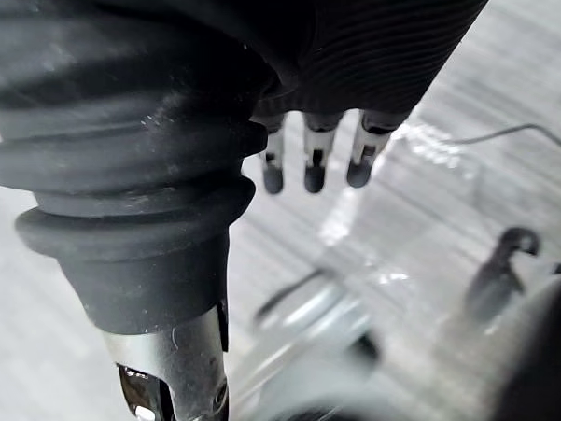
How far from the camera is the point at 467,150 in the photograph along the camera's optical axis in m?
0.573

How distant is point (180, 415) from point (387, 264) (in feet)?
1.827

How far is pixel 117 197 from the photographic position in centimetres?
5.7

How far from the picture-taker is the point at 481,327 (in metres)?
0.554

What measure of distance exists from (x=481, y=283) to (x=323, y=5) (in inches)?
25.71

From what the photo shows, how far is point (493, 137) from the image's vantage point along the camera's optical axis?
57.0 cm

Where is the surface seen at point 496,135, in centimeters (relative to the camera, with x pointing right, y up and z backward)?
(42.6, 14.7, -56.9)

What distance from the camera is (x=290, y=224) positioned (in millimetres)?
604

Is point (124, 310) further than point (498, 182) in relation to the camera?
No

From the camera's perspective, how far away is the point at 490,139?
570 mm

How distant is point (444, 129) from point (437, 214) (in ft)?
0.563

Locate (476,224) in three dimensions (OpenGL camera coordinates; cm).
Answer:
(38.9, -2.8, -56.5)

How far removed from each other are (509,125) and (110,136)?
72.3cm

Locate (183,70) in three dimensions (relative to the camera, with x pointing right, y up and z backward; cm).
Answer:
(-1.7, 2.5, -5.1)

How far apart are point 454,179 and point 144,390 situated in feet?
2.096

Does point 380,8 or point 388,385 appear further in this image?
point 388,385

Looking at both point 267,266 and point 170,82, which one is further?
point 267,266

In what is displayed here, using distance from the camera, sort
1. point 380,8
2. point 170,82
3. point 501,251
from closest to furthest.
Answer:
point 170,82 < point 380,8 < point 501,251

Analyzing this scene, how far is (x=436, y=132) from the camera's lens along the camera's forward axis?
22.90 inches

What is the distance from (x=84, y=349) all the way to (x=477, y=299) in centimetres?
91.6

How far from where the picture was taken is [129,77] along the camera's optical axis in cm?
4.8

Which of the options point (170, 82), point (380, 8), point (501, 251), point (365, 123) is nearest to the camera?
point (170, 82)

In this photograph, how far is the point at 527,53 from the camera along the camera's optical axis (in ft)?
1.877
